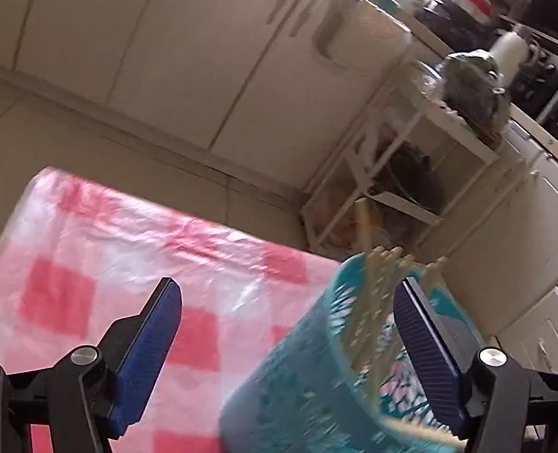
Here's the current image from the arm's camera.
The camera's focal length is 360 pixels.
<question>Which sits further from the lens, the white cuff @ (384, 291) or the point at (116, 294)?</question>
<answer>white cuff not found</answer>
